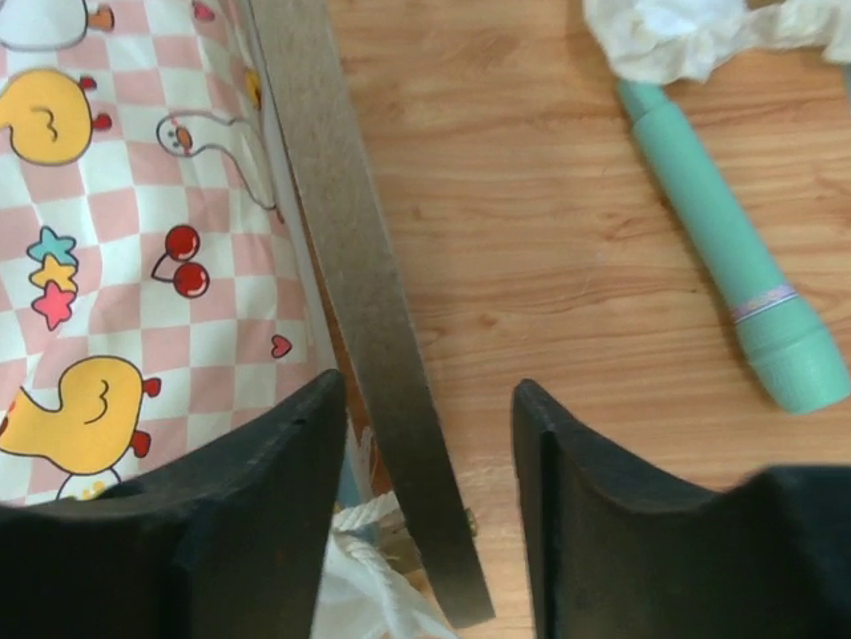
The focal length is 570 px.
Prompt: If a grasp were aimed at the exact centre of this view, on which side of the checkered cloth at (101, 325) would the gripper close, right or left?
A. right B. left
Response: A. right

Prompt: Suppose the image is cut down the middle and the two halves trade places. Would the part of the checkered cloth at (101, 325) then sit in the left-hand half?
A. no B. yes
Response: A. no

